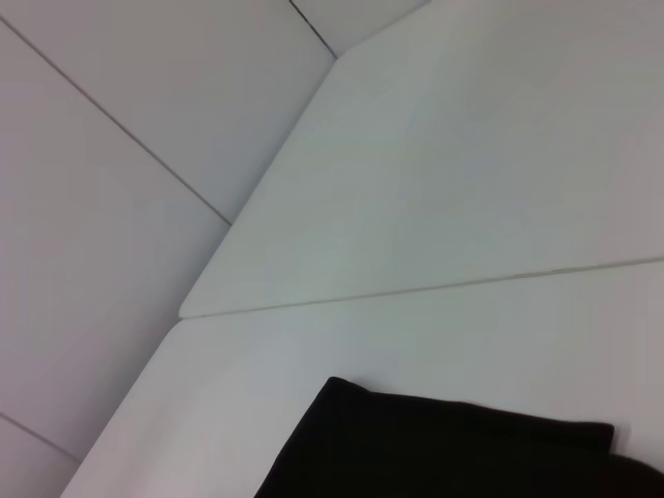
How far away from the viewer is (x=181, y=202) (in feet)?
3.09

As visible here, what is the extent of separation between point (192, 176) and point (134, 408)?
0.36 meters

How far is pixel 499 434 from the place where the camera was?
38.4cm

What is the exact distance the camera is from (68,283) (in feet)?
2.74

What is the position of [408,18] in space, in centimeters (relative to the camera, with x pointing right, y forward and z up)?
(11.5, 103.8, 38.3)

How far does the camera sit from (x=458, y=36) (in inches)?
33.39

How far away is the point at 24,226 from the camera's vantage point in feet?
2.64

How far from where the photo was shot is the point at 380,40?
3.489ft

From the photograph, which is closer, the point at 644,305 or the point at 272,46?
the point at 644,305

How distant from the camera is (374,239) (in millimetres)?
647

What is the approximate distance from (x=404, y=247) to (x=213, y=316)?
307mm

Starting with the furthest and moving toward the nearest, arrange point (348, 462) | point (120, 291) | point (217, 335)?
point (120, 291)
point (217, 335)
point (348, 462)

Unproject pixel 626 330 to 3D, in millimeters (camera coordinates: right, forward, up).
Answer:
(171, 376, -47)

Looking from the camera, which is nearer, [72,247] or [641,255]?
[641,255]

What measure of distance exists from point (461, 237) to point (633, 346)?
0.20m

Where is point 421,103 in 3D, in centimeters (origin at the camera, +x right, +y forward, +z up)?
(10.5, 78.8, 18.5)

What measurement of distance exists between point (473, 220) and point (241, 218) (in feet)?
1.60

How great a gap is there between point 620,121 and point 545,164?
65mm

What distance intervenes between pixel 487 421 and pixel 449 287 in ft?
0.46

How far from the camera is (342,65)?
1118 millimetres

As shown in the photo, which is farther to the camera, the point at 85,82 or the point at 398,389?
the point at 85,82

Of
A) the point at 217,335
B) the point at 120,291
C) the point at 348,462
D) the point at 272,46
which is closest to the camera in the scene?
the point at 348,462

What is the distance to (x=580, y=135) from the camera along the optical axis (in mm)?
530
